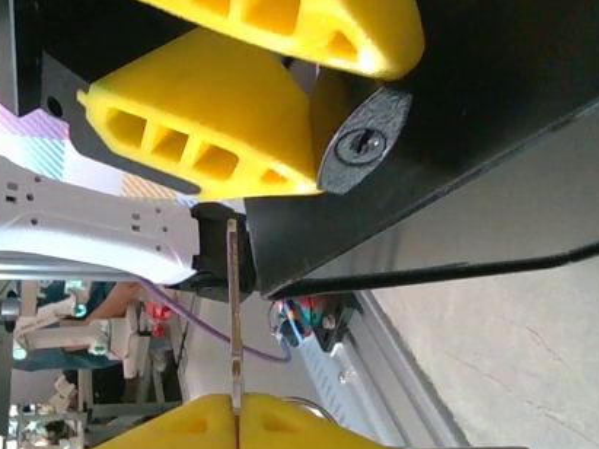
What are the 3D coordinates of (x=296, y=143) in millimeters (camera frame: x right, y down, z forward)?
(-1, -20, 140)

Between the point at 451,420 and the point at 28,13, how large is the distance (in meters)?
0.365

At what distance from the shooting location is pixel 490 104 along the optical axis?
0.122m

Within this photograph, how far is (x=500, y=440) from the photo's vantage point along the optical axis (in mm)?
358

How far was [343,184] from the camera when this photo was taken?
13.4 centimetres

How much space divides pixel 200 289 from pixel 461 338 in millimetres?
245

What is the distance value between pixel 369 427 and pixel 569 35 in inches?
16.85

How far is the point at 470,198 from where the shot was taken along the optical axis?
142 millimetres

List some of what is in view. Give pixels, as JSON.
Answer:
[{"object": "key", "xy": [235, 296]}]

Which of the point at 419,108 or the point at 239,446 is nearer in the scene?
the point at 239,446

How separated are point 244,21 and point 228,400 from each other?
0.069 meters

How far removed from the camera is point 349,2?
10.4 centimetres

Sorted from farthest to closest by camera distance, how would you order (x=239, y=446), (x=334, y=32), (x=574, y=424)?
(x=574, y=424) > (x=334, y=32) > (x=239, y=446)

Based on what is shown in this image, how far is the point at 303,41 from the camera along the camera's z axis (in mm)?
111

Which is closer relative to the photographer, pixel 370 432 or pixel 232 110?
pixel 232 110

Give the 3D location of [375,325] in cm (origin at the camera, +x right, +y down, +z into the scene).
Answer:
(6.1, 8.3, 48.6)

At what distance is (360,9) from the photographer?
0.348 feet

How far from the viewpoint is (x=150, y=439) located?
7.4cm
